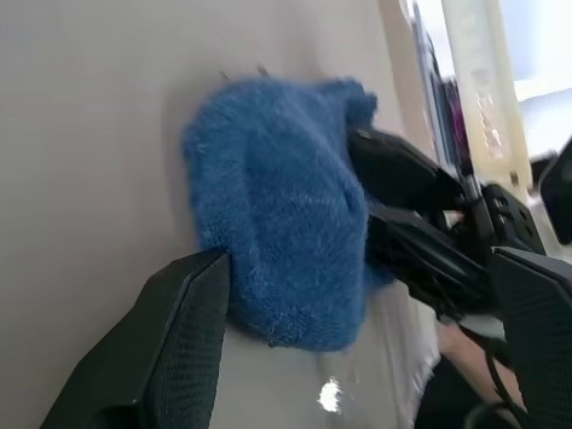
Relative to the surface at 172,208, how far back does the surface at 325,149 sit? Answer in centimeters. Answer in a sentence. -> Compared with the surface at 172,208, the surface at 325,149 is farther from the lens by 2.1 cm.
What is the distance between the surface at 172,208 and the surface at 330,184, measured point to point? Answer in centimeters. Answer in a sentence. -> Between the surface at 172,208 and the surface at 330,184, the distance is 4.0 cm.
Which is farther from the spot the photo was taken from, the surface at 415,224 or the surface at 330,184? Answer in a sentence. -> When the surface at 415,224 and the surface at 330,184 are compared by camera distance, the farther is the surface at 415,224.
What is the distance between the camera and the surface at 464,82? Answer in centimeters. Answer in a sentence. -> In camera coordinates, the surface at 464,82 has a depth of 43.2 cm.
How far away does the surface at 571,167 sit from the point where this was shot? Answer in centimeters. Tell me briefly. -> The surface at 571,167 sits 18.2 cm from the camera.
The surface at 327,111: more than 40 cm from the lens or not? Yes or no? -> No.
